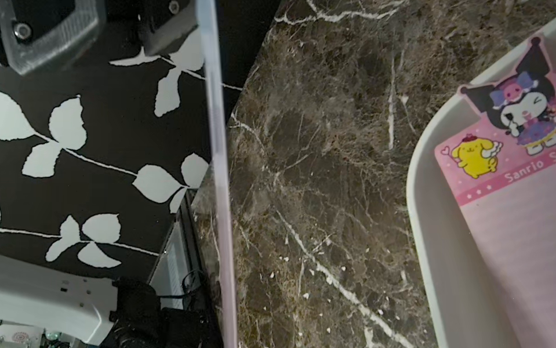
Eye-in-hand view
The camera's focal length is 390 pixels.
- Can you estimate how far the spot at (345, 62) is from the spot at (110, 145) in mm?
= 475
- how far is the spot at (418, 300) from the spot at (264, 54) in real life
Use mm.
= 444
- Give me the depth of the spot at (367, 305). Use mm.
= 330
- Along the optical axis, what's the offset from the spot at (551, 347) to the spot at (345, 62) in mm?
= 242
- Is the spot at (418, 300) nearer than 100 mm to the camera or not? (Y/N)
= N.
